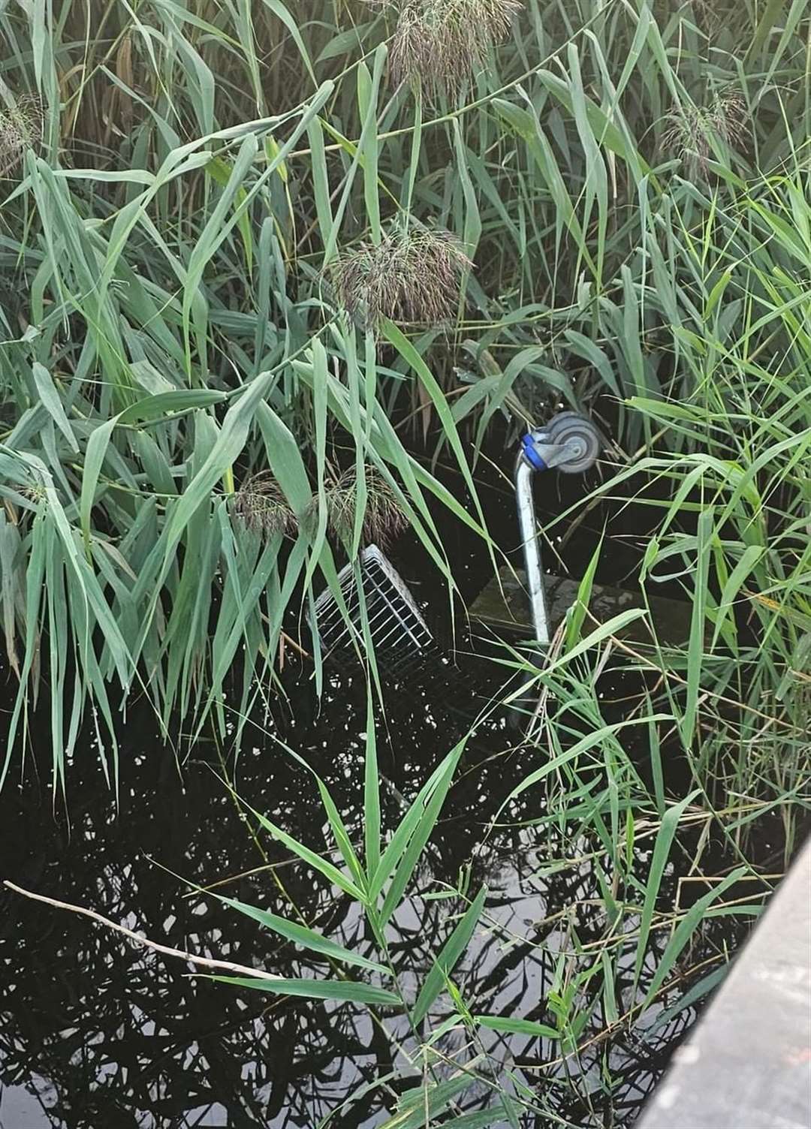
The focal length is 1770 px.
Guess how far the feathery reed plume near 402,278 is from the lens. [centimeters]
288.0
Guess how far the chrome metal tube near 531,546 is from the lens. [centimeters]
370.7
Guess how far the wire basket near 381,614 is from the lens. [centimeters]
398.3
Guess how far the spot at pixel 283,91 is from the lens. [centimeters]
405.9
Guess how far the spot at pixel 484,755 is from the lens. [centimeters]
368.4
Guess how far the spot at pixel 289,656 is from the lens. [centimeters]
394.2
